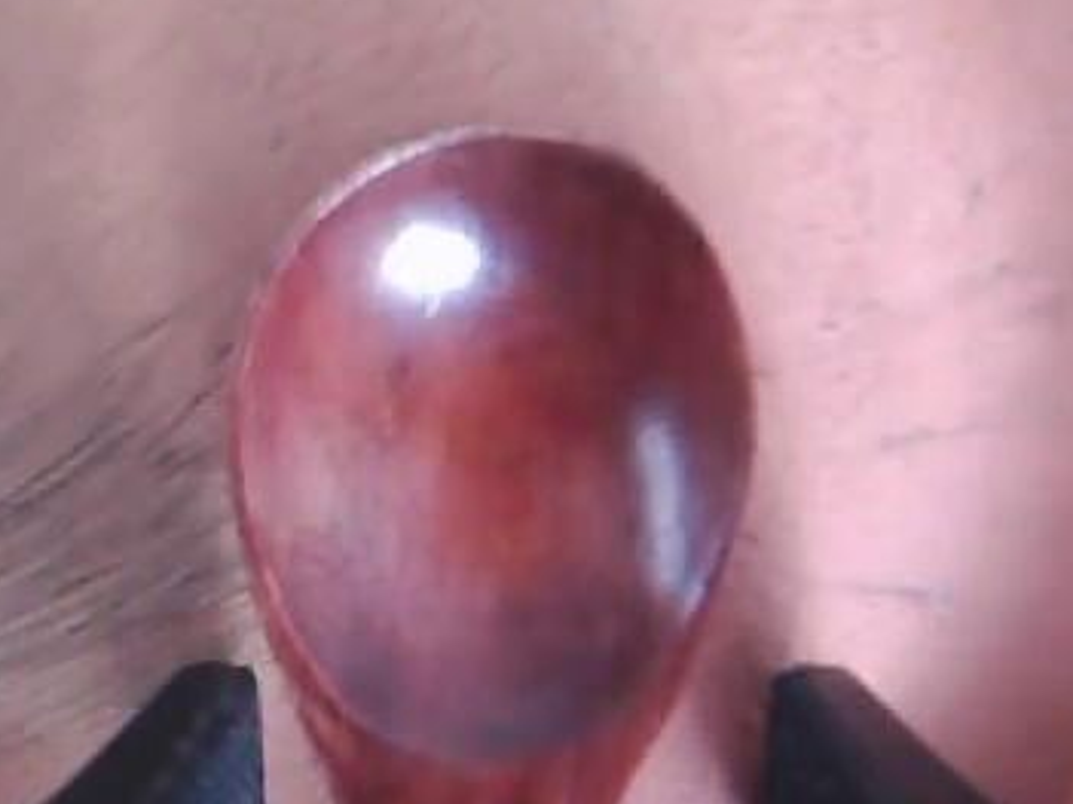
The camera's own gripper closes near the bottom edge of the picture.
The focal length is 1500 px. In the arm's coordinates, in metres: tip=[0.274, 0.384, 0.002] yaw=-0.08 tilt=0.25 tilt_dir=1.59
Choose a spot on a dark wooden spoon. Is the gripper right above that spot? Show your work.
Dark wooden spoon: at (490, 450)
Spot straight below the gripper: (527, 778)
Error right in the image ≈ -0.003 m
Error up in the image ≈ 0.027 m
Image right, in the arm's axes = (cos(yaw), sin(yaw)) = (cos(-0.08), sin(-0.08)) = (0.997, -0.080)
Image up, in the arm's axes = (-sin(yaw), cos(yaw)) = (0.080, 0.997)
Move = error right × image right + error up × image up = -0.003 × (0.997, -0.080) + 0.027 × (0.080, 0.997) = (-0.001, 0.027) m
Goal = tip + move = (0.274, 0.384) + (-0.001, 0.027) = (0.273, 0.411) m
Distance to move = √((-0.001)² + 0.027²) = 0.027 m
Lined up (within 0.02 m)? 0.027 ≥ 0.02, so no
